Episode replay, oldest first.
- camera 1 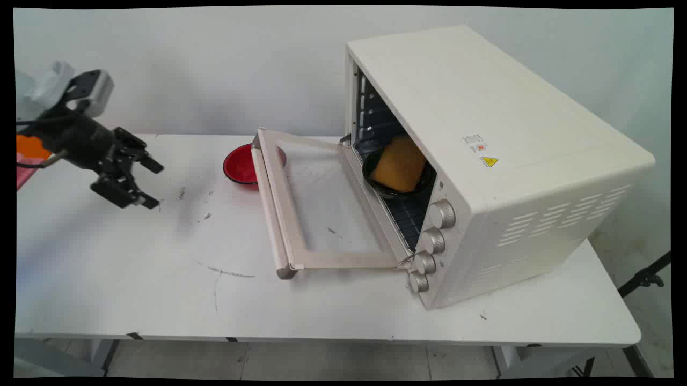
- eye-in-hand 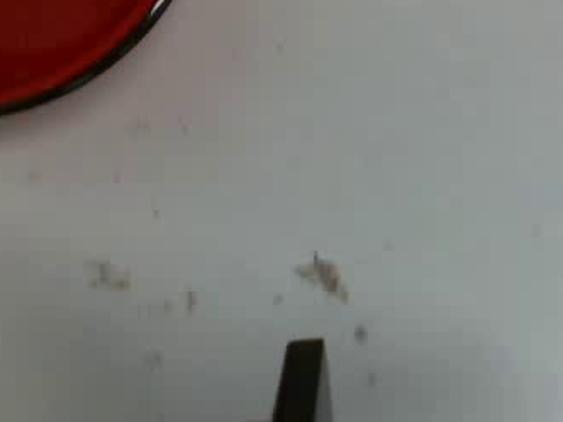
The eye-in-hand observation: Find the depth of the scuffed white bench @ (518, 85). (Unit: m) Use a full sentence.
In camera coordinates, the scuffed white bench @ (518, 85) has a depth of 0.343 m.

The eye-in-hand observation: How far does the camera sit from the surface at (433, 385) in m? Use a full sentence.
Measured from the camera, the surface at (433, 385) is 0.329 m away.

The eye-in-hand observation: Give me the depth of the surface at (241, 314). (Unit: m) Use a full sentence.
The surface at (241, 314) is at a depth of 0.341 m.

